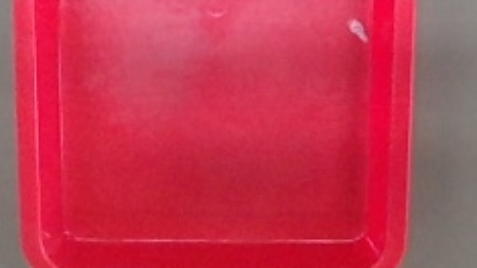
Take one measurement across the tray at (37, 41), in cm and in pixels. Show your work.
True span ≈ 26.5 cm
Edges: (15, 42), (415, 42)
Span in the image = 415 - 15 = 400 px
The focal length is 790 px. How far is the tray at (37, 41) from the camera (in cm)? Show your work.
Distance from the camera = focal length * true span / span in the image = 790 * 26.5 / 400 = 52.3 cm
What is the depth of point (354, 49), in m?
0.552
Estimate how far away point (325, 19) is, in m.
0.549
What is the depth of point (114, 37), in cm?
55.0
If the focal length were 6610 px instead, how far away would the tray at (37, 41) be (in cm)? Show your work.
Distance from the camera = focal length * true span / span in the image = 6610 * 26.5 / 400 = 437.9 cm
